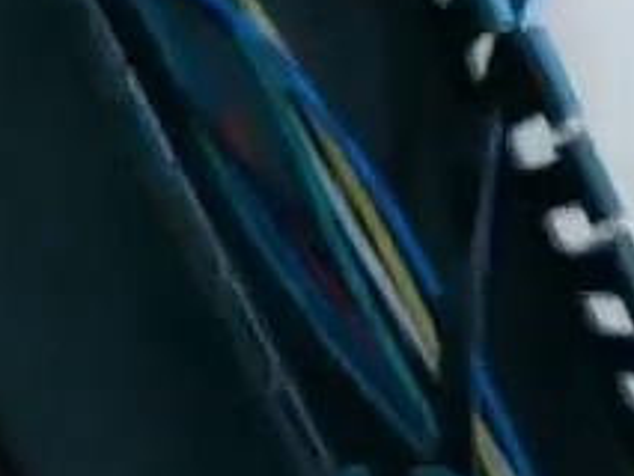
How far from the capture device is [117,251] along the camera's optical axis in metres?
0.166

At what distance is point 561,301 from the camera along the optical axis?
17.2 centimetres

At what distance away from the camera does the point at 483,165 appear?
0.565 ft

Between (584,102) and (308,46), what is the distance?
0.050 meters

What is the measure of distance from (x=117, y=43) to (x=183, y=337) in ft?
0.167

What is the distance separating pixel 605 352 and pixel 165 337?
0.256ft

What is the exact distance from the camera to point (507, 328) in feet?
0.560

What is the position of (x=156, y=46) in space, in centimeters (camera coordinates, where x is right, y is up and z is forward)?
(-2.7, 3.2, 16.9)

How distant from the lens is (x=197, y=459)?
16.4 cm

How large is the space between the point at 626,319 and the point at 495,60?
0.171ft

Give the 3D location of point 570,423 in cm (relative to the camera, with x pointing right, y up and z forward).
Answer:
(4.6, -3.4, 17.0)

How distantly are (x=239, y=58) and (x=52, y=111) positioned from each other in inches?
1.29

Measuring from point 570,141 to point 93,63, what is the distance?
3.17 inches

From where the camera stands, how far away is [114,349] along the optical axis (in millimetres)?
164

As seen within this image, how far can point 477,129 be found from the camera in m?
0.173

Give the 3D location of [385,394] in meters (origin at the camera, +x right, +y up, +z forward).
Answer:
(0.012, -0.027, 0.166)

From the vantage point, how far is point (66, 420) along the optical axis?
162 mm

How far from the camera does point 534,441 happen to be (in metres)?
0.170
